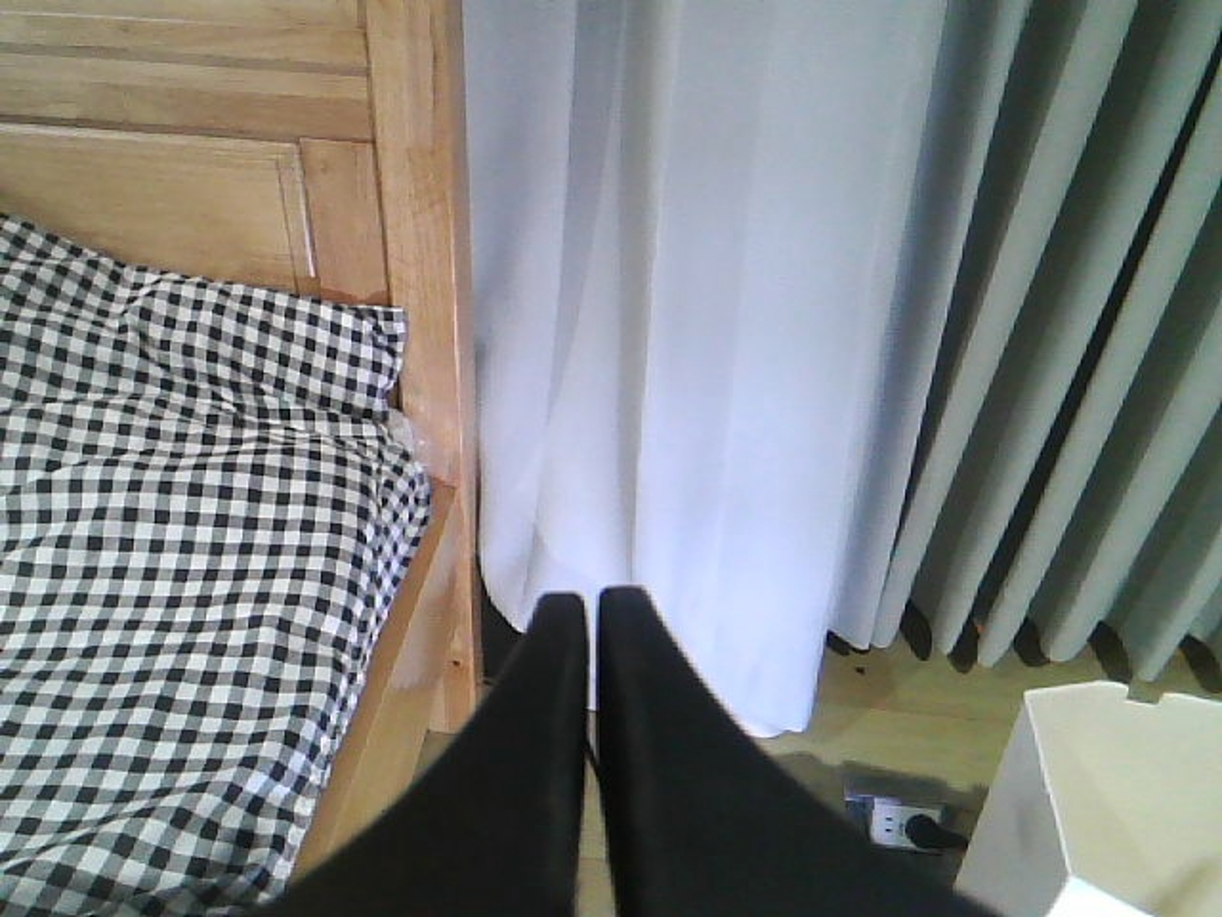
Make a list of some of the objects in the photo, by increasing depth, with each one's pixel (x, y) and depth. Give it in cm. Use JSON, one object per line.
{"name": "black white checkered bedding", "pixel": [214, 516], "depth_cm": 69.5}
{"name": "wooden bed frame", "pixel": [300, 146], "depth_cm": 79.1}
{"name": "white curtain", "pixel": [730, 255], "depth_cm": 90.6}

